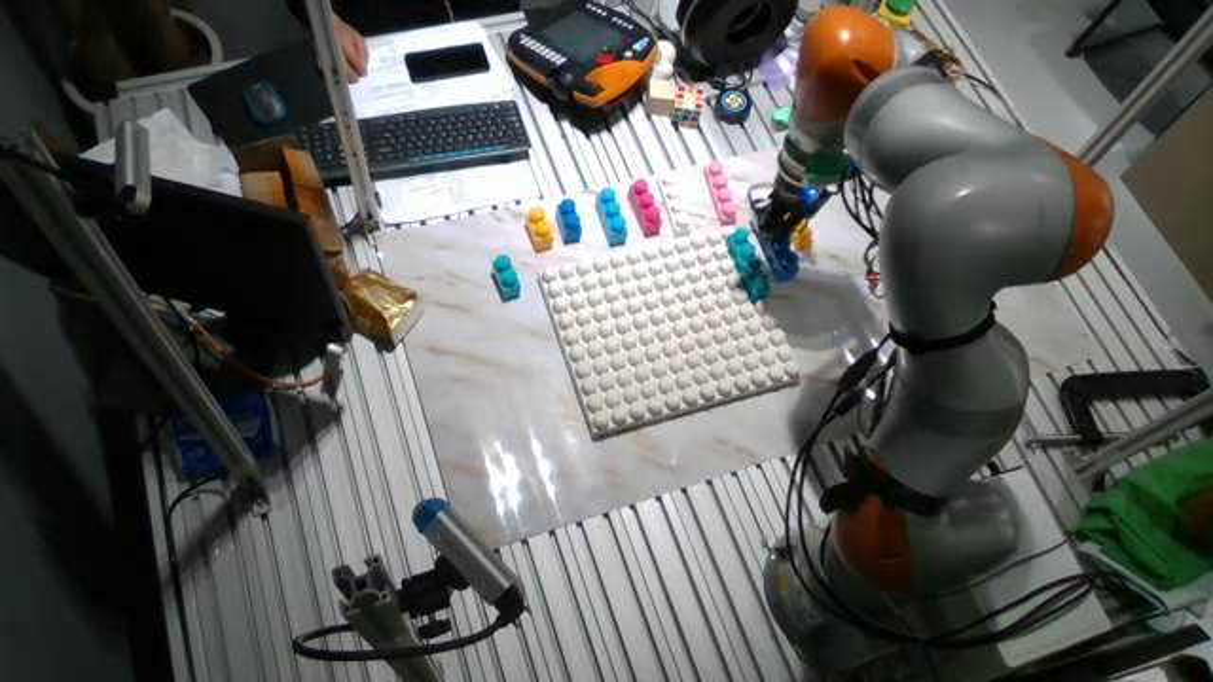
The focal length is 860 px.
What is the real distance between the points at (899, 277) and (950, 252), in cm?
5.7
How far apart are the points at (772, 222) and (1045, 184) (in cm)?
63.8
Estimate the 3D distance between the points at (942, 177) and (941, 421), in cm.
25.5
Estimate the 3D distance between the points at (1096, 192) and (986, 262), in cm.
12.4
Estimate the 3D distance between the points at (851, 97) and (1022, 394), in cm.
45.3
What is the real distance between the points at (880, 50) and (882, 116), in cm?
18.2
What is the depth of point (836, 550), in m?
0.99
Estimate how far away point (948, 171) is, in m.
0.81
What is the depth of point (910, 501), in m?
0.93
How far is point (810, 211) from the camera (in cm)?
142.7
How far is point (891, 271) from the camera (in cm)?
84.7
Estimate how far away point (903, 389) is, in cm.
92.7
